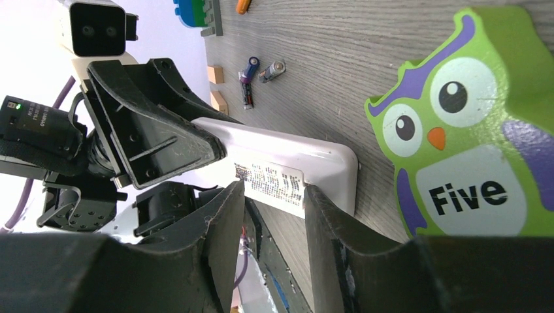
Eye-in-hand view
- side shift to align with the grey brick plate located at (210, 19): left by 97 mm
- the green owl block located at (457, 137) side-to-side offset relative to the gripper: right by 50 mm
- fingers to the purple battery located at (248, 81) forward along the gripper's axis: 171 mm
